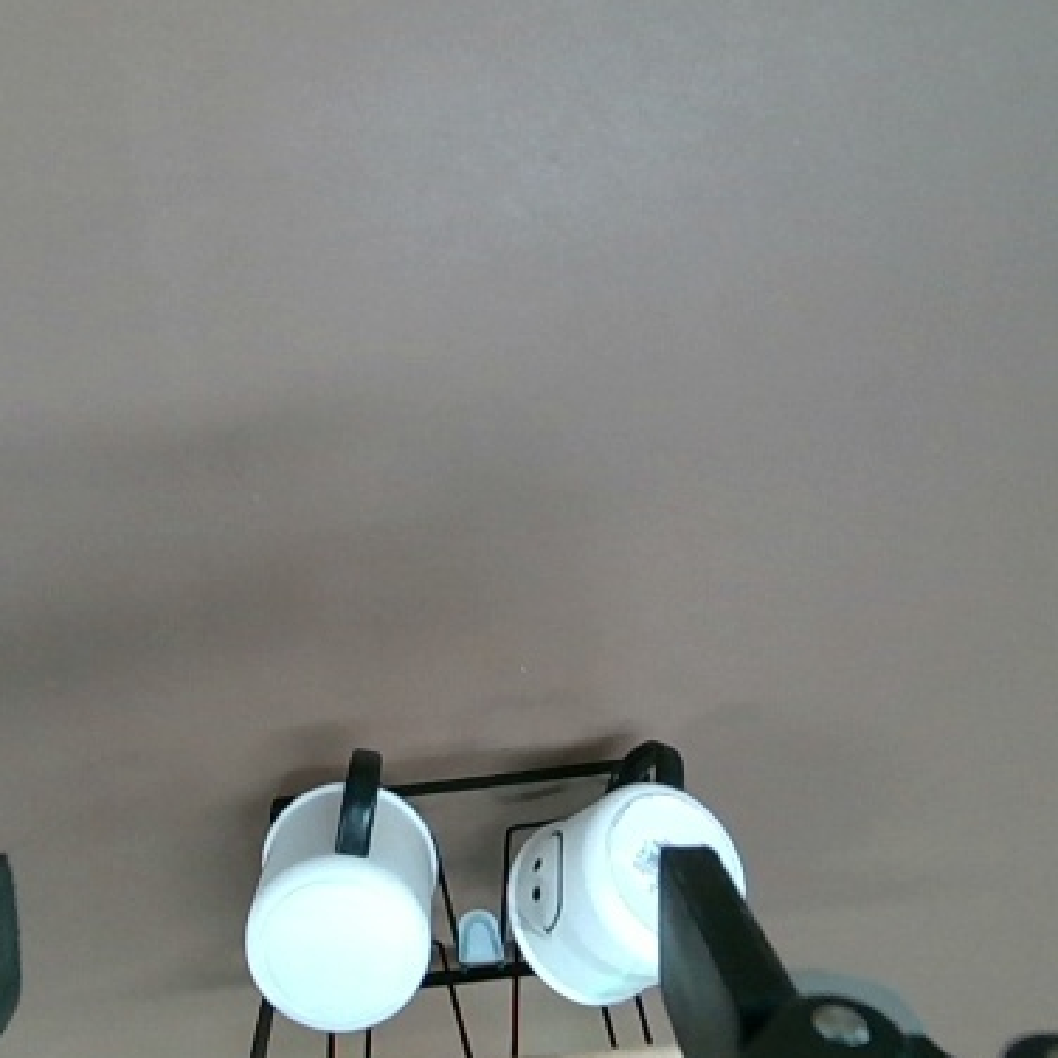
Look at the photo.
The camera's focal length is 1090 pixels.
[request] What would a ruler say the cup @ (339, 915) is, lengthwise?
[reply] Approx. 0.130m.
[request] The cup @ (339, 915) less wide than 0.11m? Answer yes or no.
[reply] Yes.
